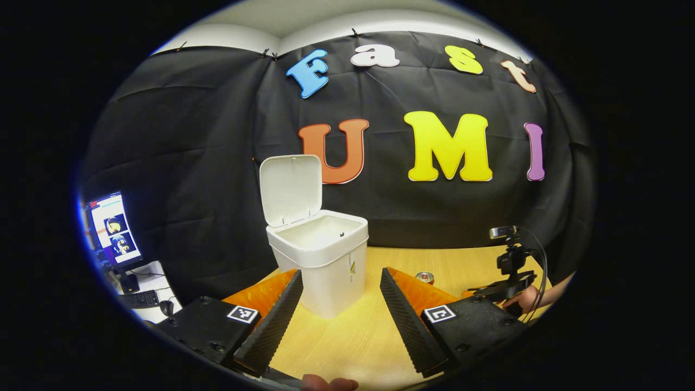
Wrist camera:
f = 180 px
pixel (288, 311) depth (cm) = 9.0
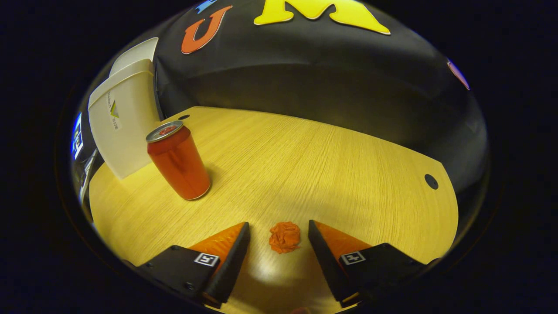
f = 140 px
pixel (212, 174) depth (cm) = 21.5
